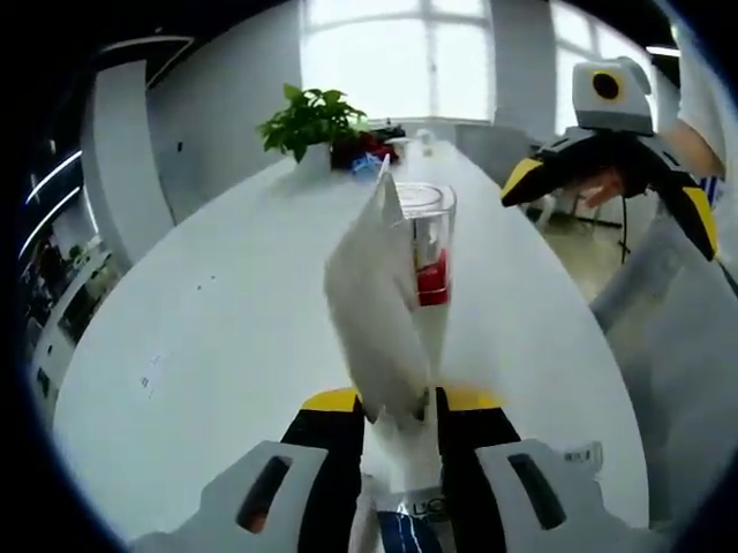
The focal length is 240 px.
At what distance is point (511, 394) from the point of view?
0.184m

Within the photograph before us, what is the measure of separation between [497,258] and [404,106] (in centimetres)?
197.0

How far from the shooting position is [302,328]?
26.0 cm

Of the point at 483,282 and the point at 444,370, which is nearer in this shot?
the point at 444,370

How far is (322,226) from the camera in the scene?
0.460m

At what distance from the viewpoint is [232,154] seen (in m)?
1.820

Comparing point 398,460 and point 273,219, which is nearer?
point 398,460

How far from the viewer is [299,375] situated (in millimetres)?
215

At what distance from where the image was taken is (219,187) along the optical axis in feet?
6.650

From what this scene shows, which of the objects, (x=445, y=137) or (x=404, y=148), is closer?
(x=404, y=148)

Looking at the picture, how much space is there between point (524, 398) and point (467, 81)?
228.2 centimetres

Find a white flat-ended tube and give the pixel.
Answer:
(369, 289)

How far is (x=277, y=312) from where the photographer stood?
282mm

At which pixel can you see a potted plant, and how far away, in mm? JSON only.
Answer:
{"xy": [309, 121], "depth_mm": 674}

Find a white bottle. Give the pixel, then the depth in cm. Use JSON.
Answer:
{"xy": [431, 247], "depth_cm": 10.8}

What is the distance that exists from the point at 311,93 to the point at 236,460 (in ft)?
3.339

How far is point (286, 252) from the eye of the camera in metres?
0.393

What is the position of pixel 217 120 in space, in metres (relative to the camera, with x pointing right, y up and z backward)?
(-1.749, 1.642, -1.540)

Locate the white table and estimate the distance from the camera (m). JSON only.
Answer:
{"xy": [208, 311], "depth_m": 0.288}

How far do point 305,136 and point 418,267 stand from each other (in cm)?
76.0

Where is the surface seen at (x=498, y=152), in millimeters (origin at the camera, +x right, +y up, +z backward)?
(641, 794, -1218)
